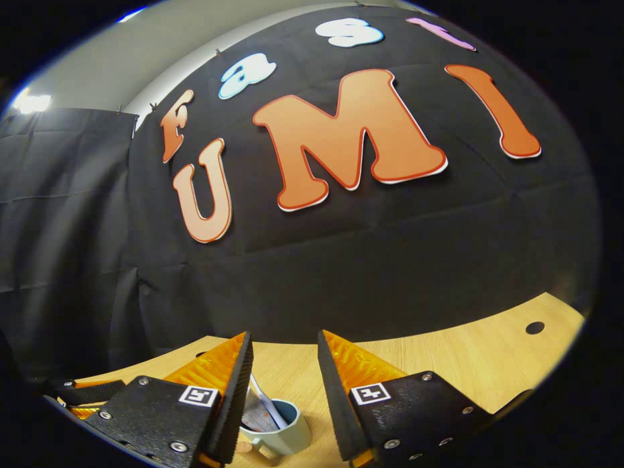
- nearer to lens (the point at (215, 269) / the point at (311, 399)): the point at (311, 399)
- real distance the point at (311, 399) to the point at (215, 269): 45.5 centimetres
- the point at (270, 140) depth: 44.5 centimetres
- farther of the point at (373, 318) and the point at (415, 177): the point at (373, 318)
